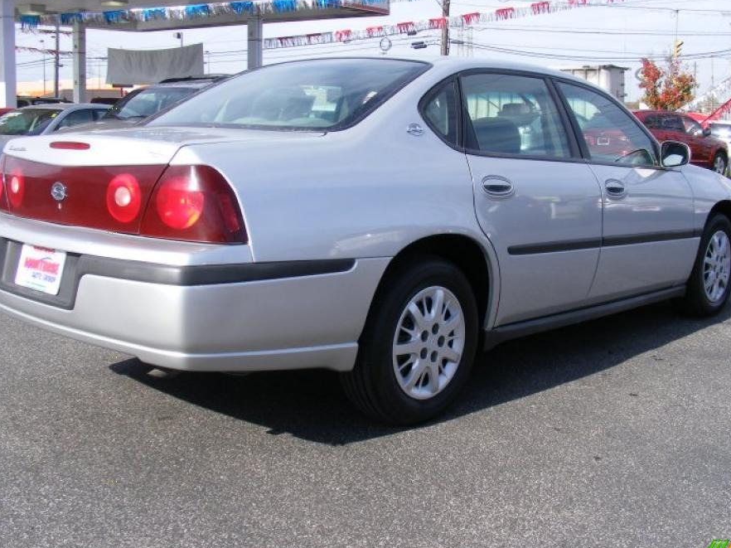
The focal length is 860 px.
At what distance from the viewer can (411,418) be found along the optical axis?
11.4 feet

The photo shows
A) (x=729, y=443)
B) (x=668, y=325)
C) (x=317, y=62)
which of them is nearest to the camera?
(x=729, y=443)

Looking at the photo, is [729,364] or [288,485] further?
[729,364]

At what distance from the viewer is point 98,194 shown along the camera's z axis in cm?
312

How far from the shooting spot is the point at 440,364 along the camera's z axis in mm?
3586

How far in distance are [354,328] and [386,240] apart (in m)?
0.35

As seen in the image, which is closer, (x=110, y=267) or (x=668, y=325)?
(x=110, y=267)

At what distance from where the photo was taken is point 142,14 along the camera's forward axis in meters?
19.5

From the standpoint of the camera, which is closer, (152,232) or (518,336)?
(152,232)

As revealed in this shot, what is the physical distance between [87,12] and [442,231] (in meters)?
21.3

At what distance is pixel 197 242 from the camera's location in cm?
288

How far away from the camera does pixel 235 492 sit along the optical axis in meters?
2.87

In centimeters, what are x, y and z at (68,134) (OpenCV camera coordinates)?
(-119, -56, 343)

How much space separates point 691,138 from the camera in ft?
59.4

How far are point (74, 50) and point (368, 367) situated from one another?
77.4 ft

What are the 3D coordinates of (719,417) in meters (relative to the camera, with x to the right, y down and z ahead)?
(1.55, 0.63, 3.76)

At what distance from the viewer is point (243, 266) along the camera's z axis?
285cm

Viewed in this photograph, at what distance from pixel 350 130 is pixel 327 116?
25 centimetres

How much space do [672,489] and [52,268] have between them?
2.38 meters

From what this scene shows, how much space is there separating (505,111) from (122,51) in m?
24.9

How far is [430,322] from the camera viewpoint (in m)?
3.50

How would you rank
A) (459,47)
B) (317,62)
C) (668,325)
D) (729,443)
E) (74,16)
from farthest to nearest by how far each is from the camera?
(459,47) > (74,16) > (668,325) > (317,62) > (729,443)

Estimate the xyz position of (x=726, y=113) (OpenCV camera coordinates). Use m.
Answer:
(11.37, -5.04, 26.90)
